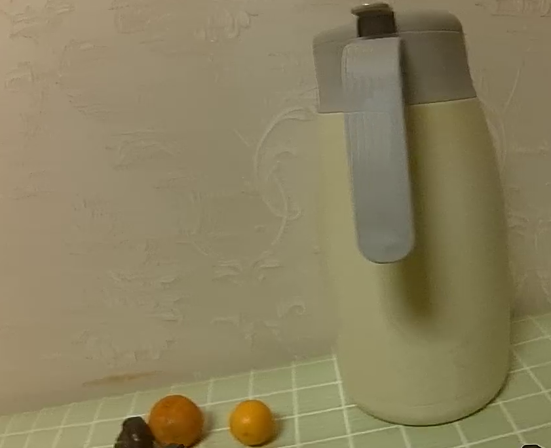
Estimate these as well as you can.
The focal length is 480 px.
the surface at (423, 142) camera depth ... 10.2 in
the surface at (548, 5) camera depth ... 14.3 in
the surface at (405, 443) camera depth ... 11.9 in
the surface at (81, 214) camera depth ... 16.6 in
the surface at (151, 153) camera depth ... 16.1 in
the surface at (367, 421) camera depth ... 13.2 in
